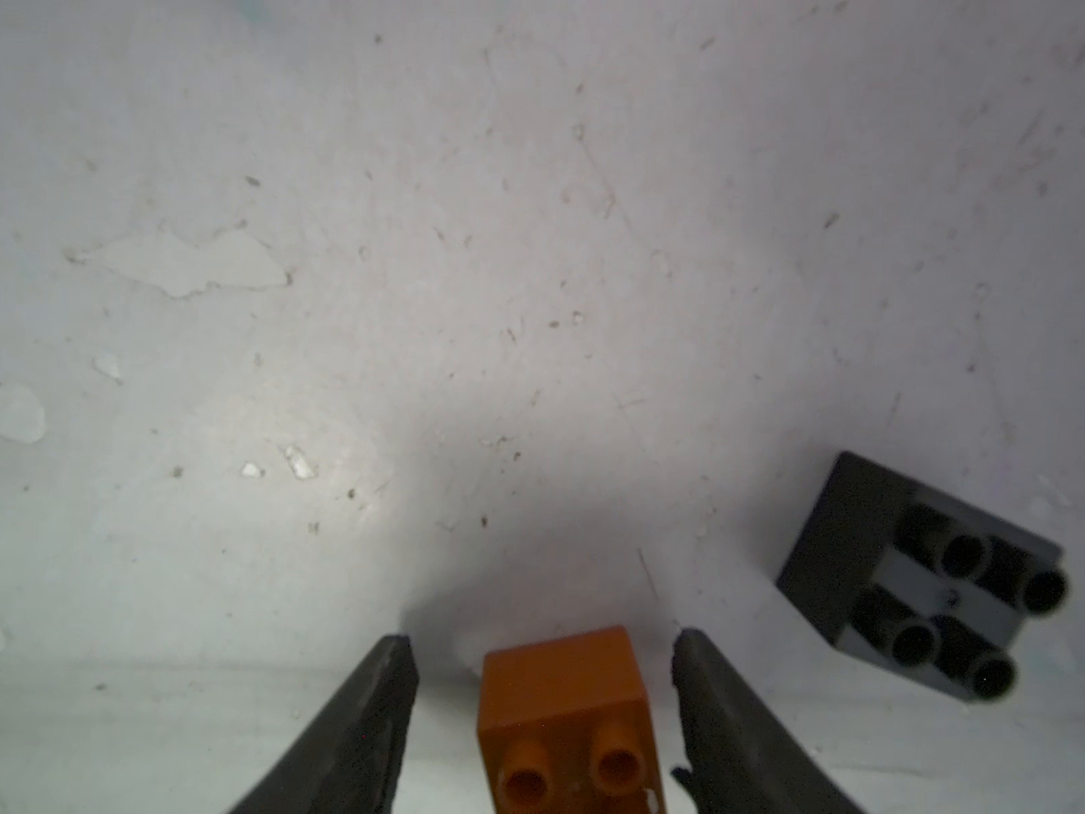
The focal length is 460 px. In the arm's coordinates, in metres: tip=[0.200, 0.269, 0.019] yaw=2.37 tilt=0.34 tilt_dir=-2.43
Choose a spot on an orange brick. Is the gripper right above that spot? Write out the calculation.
Orange brick: pixel (565, 703)
Where the gripper would land: (540, 658)
Offset right in the image ≈ 0.005 m
Offset up in the image ≈ -0.001 m
Image right, in the arm's axes = (cos(yaw), sin(yaw)) = (cos(2.37), sin(2.37)) = (-0.717, 0.697)
Image up, in the arm's axes = (-sin(yaw), cos(yaw)) = (-0.697, -0.717)
Move = offset right · image right + offset up · image up = 0.005 · (-0.717, 0.697) + (-0.001) · (-0.697, -0.717) = (-0.003, 0.004) m
Goal = tip + move = (0.200, 0.269) + (-0.003, 0.004) = (0.197, 0.273) m
Length of the move = √((-0.003)² + 0.004²) = 0.005 m
Lined up (within 0.02 m)? 0.005 < 0.02, so yes
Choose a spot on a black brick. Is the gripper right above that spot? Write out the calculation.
Black brick: pixel (911, 578)
Where the gripper would land: (540, 658)
Offset right in the image ≈ 0.064 m
Offset up in the image ≈ 0.023 m
Image right, in the arm's axes = (cos(yaw), sin(yaw)) = (cos(2.37), sin(2.37)) = (-0.717, 0.697)
Image up, in the arm's axes = (-sin(yaw), cos(yaw)) = (-0.697, -0.717)
Move = offset right · image right + offset up · image up = 0.064 · (-0.717, 0.697) + 0.023 · (-0.697, -0.717) = (-0.062, 0.028) m
Goal = tip + move = (0.200, 0.269) + (-0.062, 0.028) = (0.138, 0.297) m
Length of the move = √((-0.062)² + 0.028²) = 0.068 m
Lined up (within 0.02 m)? 0.068 ≥ 0.02, so no
